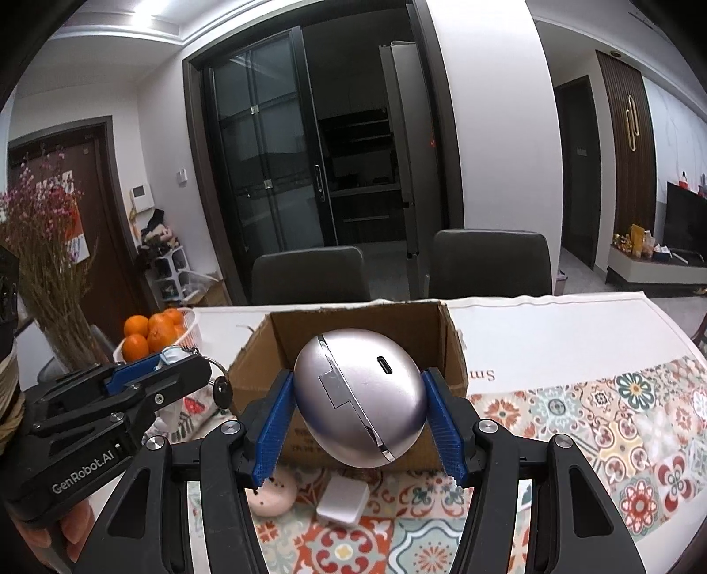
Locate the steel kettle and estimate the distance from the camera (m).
The camera can't see the steel kettle from here.
Estimate depth: the point at column 296, row 300. In m, please.
Estimated at 0.760 metres.
Locate a silver egg-shaped case and estimate the distance from the camera (m).
column 358, row 393, 0.091 metres
